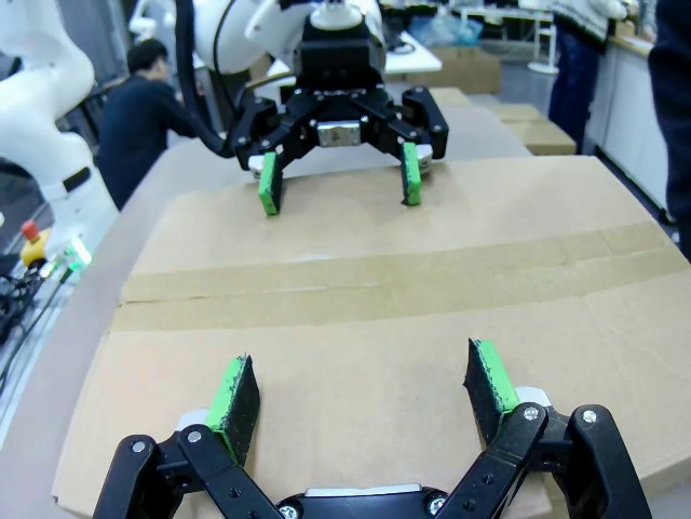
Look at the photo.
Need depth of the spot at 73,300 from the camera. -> 377 mm
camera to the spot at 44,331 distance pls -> 532 mm
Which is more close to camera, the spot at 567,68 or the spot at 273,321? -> the spot at 273,321
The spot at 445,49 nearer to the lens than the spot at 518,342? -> no
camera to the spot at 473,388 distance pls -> 134 mm
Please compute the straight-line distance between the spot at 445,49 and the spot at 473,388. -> 3542 mm
